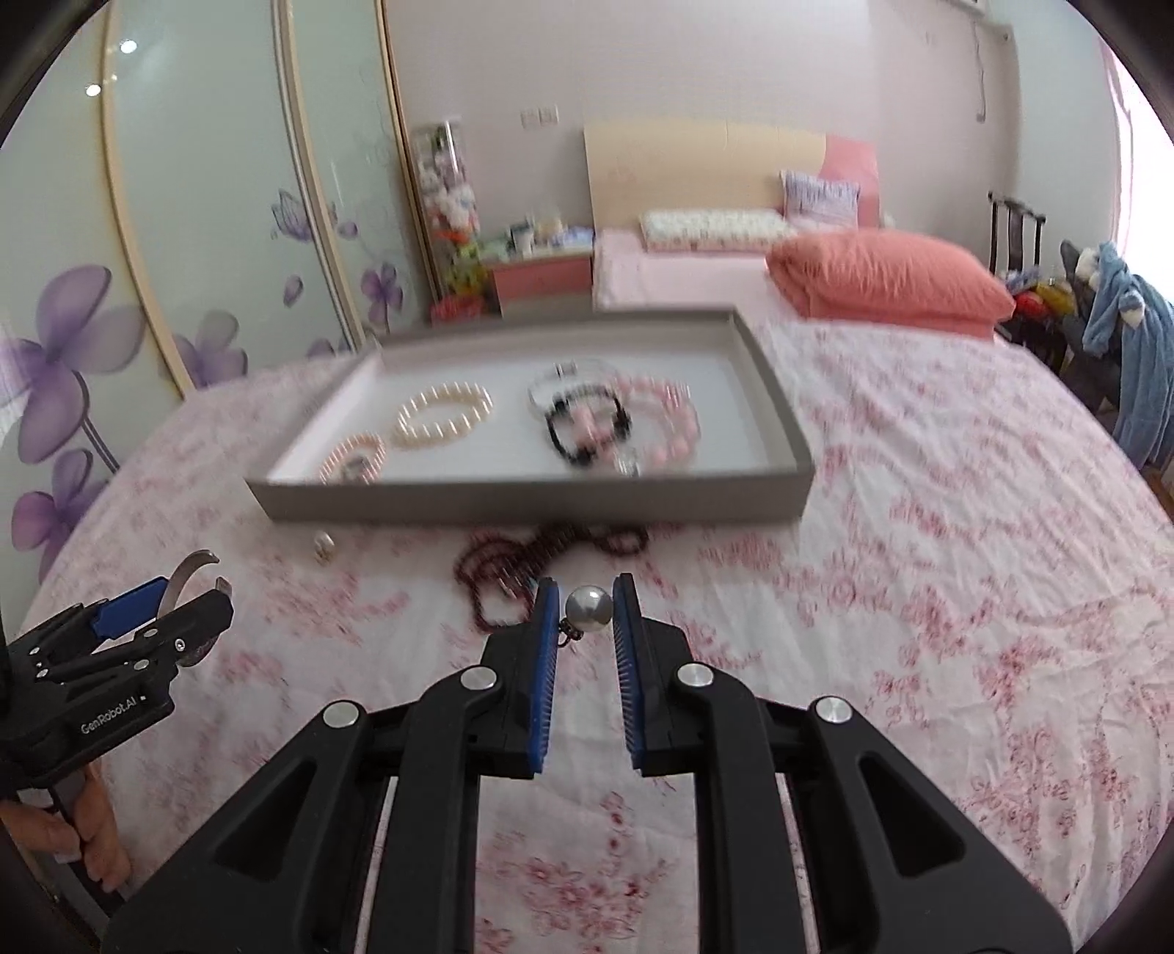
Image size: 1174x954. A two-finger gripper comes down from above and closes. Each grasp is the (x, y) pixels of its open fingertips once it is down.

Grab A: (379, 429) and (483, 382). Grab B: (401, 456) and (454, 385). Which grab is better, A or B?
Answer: B

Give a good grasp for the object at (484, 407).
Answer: [[385, 438], [502, 396]]

